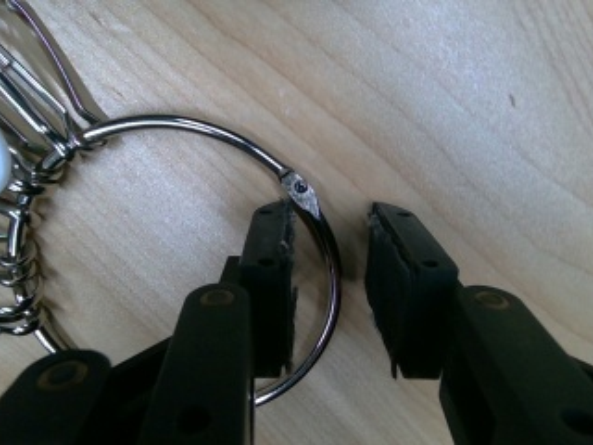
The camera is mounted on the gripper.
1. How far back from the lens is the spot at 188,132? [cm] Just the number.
10.1
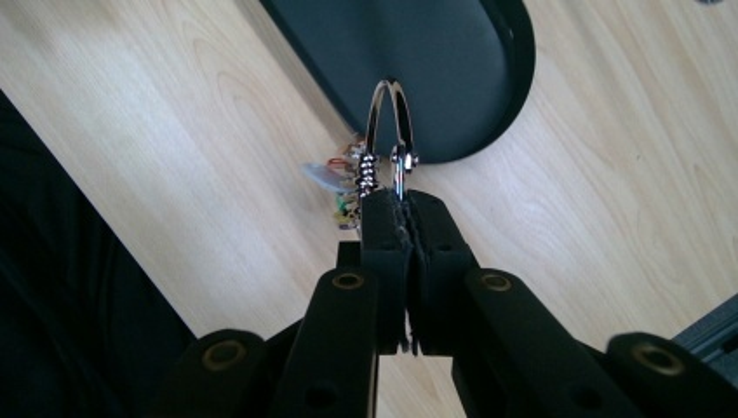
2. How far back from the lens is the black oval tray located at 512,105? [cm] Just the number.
29.9
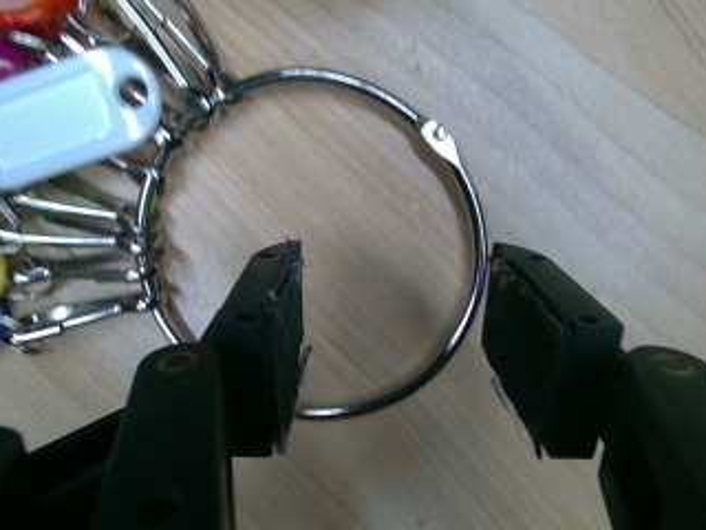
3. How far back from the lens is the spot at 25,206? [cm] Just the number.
11.3
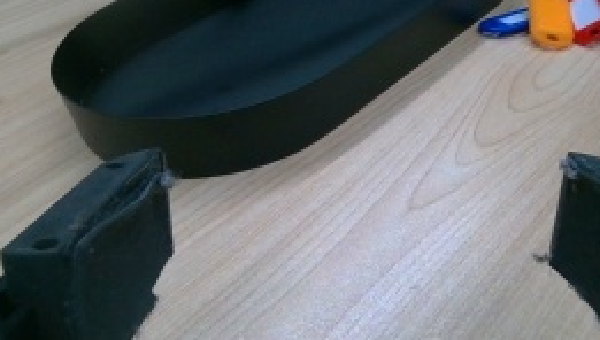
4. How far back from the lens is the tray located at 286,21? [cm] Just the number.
31.0
